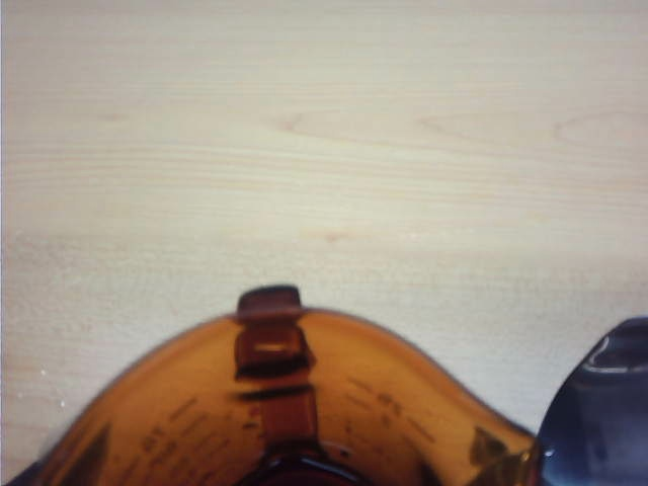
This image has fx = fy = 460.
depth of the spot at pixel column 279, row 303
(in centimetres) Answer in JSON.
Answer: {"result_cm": 15.1}
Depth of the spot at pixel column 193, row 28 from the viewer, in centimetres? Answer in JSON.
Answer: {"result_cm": 31.7}
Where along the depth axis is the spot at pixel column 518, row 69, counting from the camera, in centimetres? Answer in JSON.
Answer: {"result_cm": 26.3}
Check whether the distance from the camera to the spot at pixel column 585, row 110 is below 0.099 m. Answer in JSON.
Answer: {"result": false}
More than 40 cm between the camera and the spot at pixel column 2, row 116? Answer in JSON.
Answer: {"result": false}
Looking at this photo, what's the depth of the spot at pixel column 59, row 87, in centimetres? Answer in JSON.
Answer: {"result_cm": 26.1}
